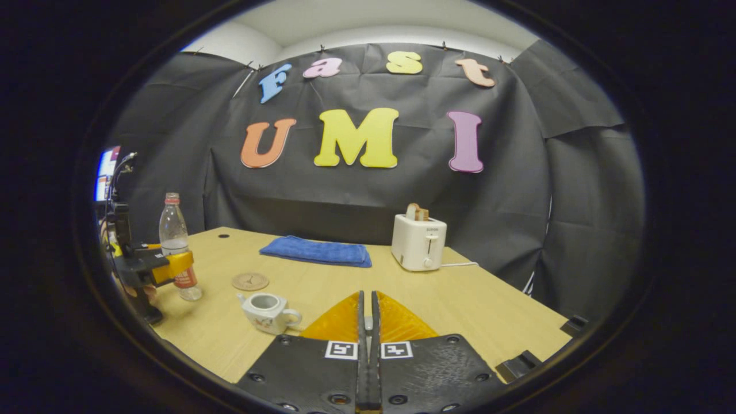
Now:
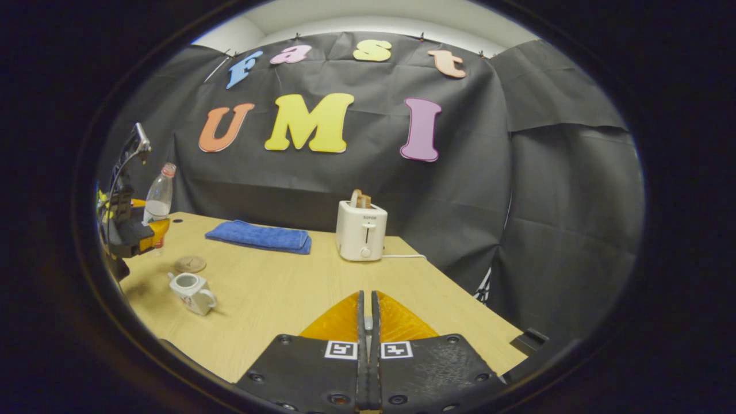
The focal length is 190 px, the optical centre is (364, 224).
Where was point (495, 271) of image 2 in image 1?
[538, 273]
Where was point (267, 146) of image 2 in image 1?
[316, 162]
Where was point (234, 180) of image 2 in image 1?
[284, 195]
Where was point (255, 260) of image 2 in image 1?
[319, 274]
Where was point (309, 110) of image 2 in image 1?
[356, 126]
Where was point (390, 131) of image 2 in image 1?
[437, 144]
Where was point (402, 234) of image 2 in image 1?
[452, 244]
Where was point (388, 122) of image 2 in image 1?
[434, 136]
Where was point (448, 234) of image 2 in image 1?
[497, 242]
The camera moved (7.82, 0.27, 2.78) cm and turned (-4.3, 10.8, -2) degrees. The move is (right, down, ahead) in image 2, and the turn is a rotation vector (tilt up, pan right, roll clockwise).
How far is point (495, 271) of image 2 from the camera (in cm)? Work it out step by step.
Match in image 1: (538, 273)
Lens distortion: too large to triangulate
Depth by eye ≈ 66.7 cm
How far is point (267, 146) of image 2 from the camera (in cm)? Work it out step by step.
Match in image 1: (316, 162)
Lens distortion: too large to triangulate
Depth by eye ≈ 67.3 cm
